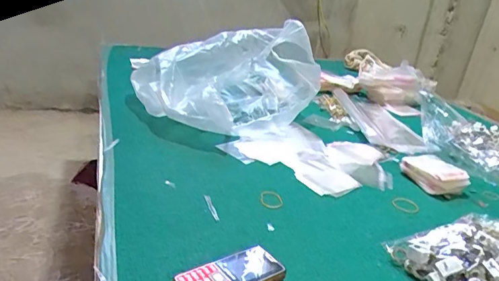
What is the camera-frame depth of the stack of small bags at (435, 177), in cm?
80.3
